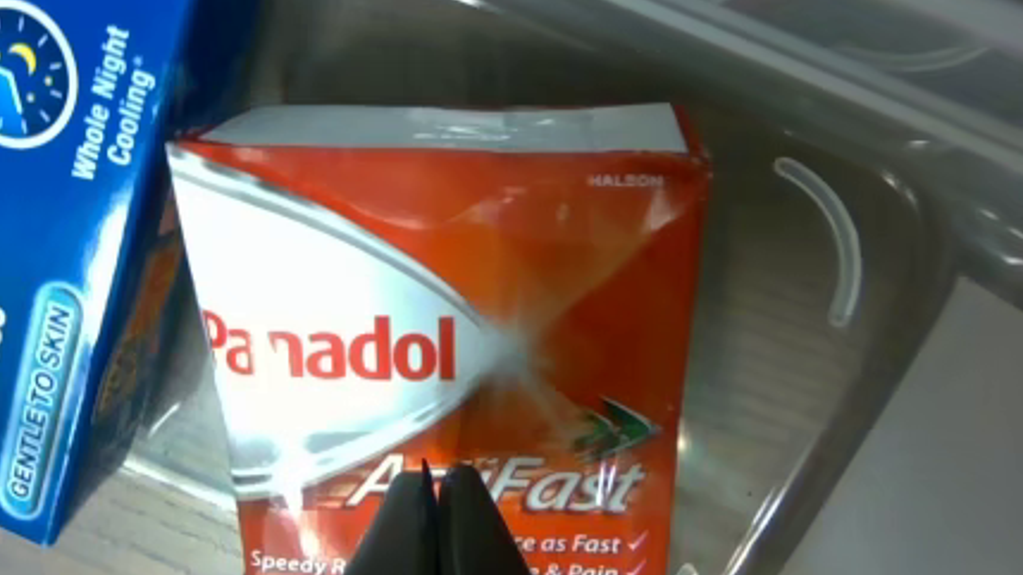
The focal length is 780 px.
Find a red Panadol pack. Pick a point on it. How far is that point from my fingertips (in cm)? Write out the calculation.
Where the fingertips would meet: pixel (432, 529), depth: about 9.5 cm
Red Panadol pack: pixel (444, 251), depth: about 10.7 cm
Ahead = object depth - fingertip depth = 10.7 - 9.5 = 1.2 cm
Right of the fingertips: about 0.2 cm
Down from the fingertips: about -3.4 cm
Total distance = sqrt(ahead^2 + right^2 + down^2) = sqrt(1.2^2 + 0.2^2 + (-3.4)^2) = 3.6 cm
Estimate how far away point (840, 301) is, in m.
0.13
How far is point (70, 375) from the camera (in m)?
0.13
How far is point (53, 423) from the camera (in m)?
0.13
